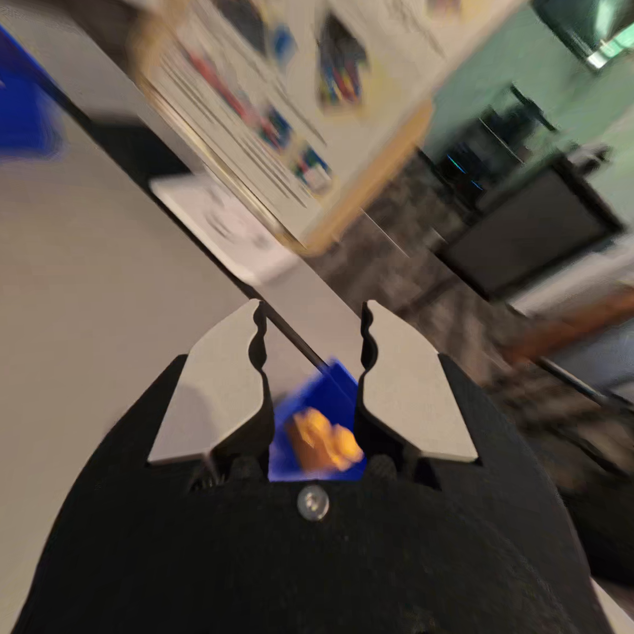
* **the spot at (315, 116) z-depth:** 305 mm
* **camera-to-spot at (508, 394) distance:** 2228 mm
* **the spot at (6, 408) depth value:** 236 mm
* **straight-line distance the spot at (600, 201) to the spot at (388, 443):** 809 mm
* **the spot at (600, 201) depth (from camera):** 561 mm
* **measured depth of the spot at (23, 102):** 310 mm
